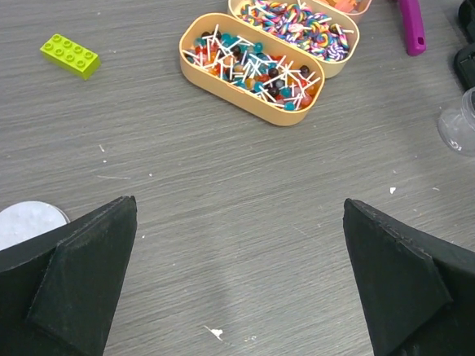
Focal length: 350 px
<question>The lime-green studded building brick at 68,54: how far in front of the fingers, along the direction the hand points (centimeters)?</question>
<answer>Roughly 30.5 cm.</answer>
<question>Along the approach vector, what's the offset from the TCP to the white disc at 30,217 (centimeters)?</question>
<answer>11.0 cm forward.</answer>
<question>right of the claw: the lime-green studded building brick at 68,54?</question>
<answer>Nope</answer>
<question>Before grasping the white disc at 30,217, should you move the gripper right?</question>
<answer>Nope</answer>
